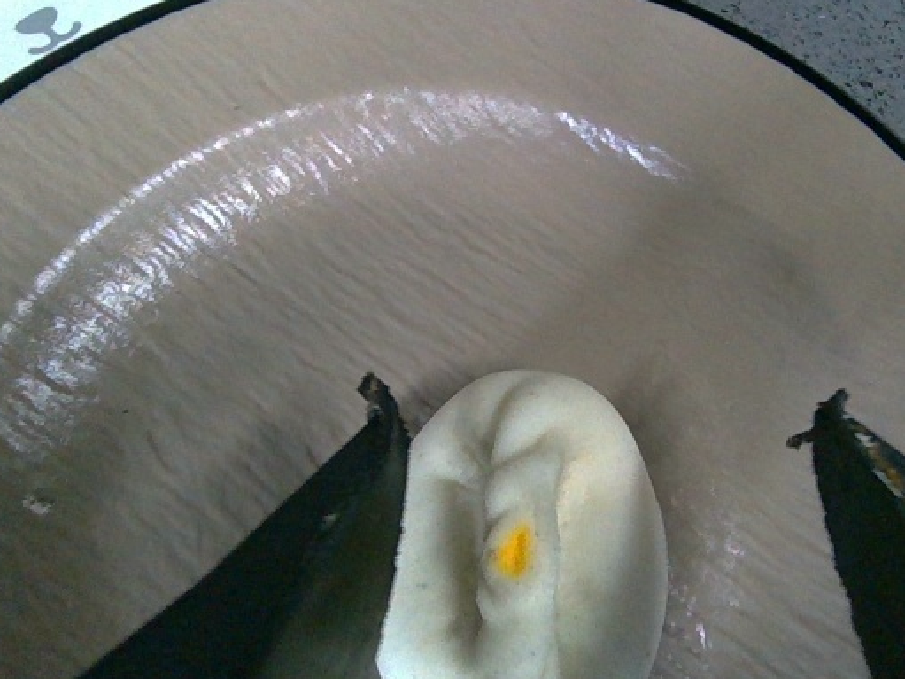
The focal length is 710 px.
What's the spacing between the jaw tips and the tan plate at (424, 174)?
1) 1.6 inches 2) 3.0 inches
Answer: 2) 3.0 inches
